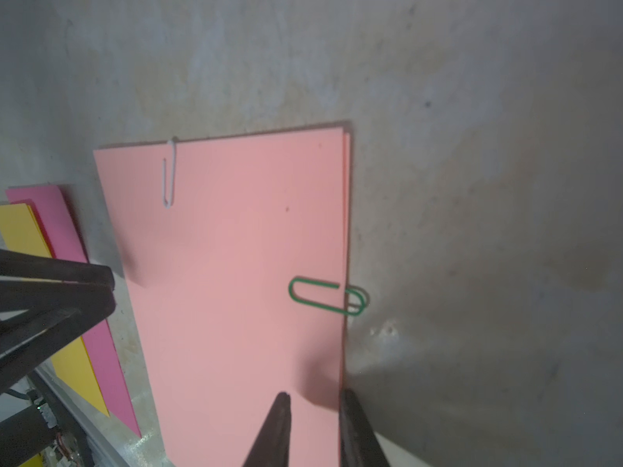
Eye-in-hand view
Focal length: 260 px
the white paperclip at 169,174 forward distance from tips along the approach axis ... 44 mm
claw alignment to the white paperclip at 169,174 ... left: 61 mm, then up: 65 mm
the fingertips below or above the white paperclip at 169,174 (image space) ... below
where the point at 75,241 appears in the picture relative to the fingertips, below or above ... above
